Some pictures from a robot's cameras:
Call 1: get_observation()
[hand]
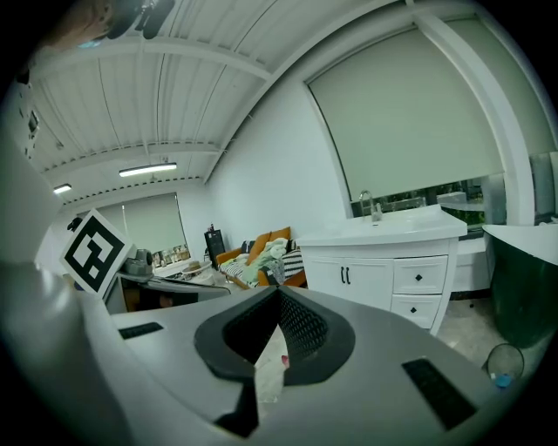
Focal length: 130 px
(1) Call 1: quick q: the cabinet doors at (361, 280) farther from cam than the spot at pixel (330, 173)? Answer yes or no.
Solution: no
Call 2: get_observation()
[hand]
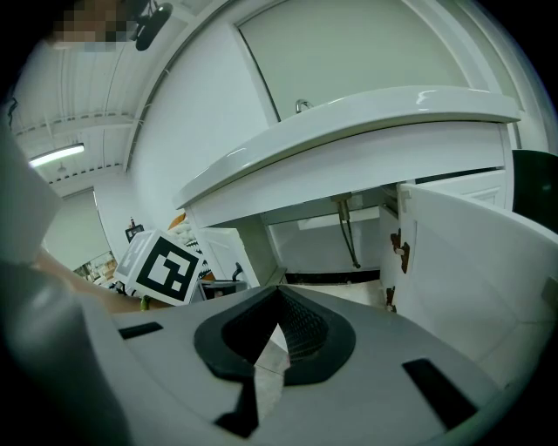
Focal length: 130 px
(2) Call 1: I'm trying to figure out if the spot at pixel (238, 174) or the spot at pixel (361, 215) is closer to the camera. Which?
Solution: Of the spot at pixel (238, 174) and the spot at pixel (361, 215), nearest the camera position is the spot at pixel (361, 215).
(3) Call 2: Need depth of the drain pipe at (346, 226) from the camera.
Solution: The drain pipe at (346, 226) sits 2.0 feet from the camera.
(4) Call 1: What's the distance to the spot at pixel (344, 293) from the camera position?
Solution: The photo places the spot at pixel (344, 293) at a depth of 2.6 feet.
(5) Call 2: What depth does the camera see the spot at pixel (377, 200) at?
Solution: The camera sees the spot at pixel (377, 200) at a depth of 1.7 feet.
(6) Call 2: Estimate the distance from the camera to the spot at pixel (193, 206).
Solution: The depth of the spot at pixel (193, 206) is 1.3 feet.
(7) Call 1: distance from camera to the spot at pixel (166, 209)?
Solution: The spot at pixel (166, 209) has a depth from the camera of 11.0 feet.
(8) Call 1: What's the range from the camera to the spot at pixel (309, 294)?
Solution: The depth at the spot at pixel (309, 294) is 0.3 feet.
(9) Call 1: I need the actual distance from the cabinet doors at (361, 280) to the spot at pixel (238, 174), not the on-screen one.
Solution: The distance separating the cabinet doors at (361, 280) and the spot at pixel (238, 174) is roughly 8.4 feet.
